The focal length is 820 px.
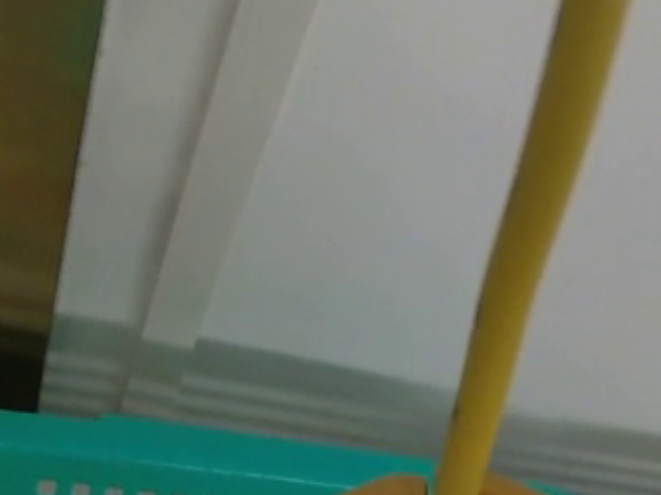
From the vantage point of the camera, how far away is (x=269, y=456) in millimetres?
293

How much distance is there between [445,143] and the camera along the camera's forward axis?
1.004 ft

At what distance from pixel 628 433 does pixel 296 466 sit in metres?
0.23

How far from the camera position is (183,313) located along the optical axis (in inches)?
15.27

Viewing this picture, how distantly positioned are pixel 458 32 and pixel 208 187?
0.394 feet

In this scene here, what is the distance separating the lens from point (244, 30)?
0.28 metres

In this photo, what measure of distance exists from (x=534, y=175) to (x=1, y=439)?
254 millimetres

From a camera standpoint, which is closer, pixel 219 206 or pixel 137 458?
pixel 137 458

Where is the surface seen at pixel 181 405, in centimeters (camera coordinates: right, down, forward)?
(-7.5, 8.0, 43.2)

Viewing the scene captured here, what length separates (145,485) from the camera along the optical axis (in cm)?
28.6

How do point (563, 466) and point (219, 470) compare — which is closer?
point (219, 470)

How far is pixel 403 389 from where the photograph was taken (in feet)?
1.38

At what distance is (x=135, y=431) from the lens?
0.28 metres

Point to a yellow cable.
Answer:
[563, 128]

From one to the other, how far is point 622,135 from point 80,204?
8.39 inches

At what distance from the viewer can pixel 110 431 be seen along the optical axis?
11.05 inches

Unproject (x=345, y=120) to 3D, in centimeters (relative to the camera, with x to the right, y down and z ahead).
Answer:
(0.6, -4.7, 30.4)
